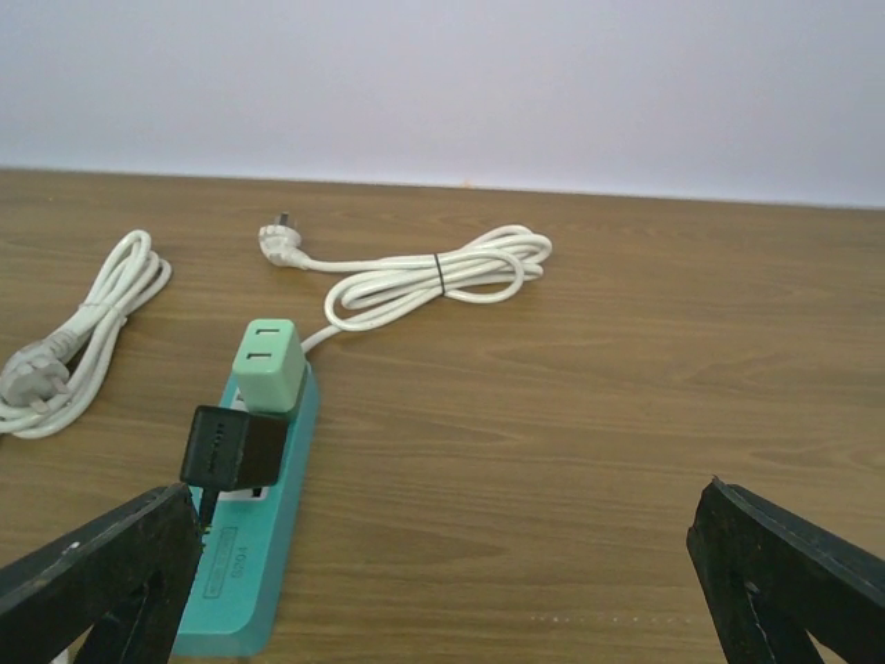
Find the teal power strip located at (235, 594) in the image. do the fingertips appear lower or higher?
In the image, the fingertips appear higher than the teal power strip located at (235, 594).
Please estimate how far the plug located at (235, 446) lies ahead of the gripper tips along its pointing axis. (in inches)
4.5 in from the fingertips.
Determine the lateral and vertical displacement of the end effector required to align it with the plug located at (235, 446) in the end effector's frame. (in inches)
Go 3.5 in left and 2.9 in down.
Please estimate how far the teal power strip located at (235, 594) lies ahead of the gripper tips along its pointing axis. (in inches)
3.5 in from the fingertips.
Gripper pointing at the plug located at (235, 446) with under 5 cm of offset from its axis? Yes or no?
No
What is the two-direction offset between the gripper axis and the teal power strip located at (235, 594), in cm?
Go 9.2 cm left and 13.5 cm down.
